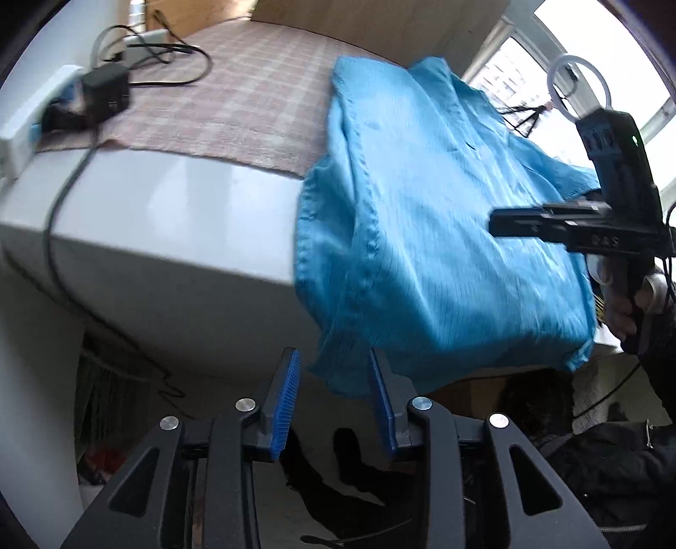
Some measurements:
### Please estimate how far the white table at pixel <169, 219> lies from point <361, 253>. Reply in plain English.
About 10.5 cm apart.

### closer one? the checked cloth at pixel <237, 105> / the white table at pixel <169, 219>
Reply in plain English.
The white table sits closer.

### Tell me the distance from the viewpoint to point <450, 244>. Reply in plain English.
Around 19.0 cm.

### Say the depth of point <361, 253>. Reply in plain English.
It's roughly 13.4 cm from the lens.

### Tell me the distance from the camera to point <506, 297>. Reply in plain English.
Its depth is about 19.3 cm.

### Which sits closer to the camera, point <161, 283> or point <165, 254>, in this frame? Reply in plain English.
Point <165, 254> is closer.

### the depth at point <274, 275>? Reply in plain English.
The depth is 13.0 cm.

